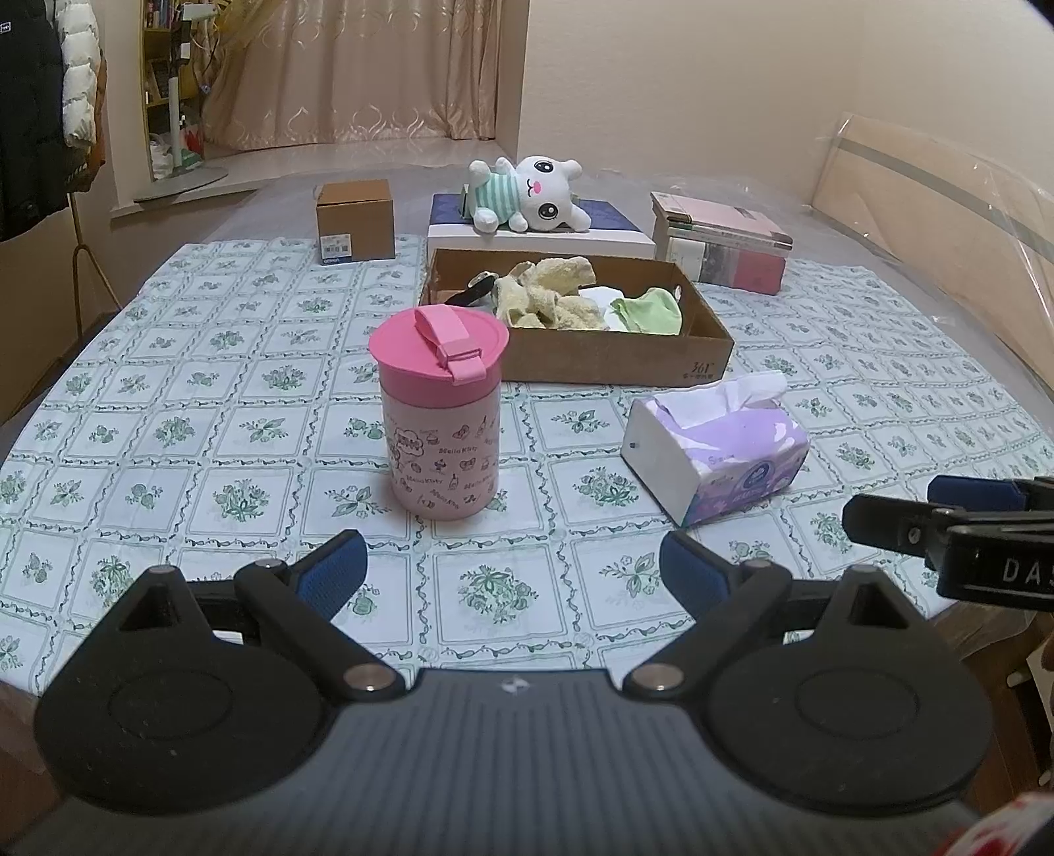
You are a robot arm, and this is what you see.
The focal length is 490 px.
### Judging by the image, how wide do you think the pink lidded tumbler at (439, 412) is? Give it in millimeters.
~80 mm

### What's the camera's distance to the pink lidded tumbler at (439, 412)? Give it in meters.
~0.305 m

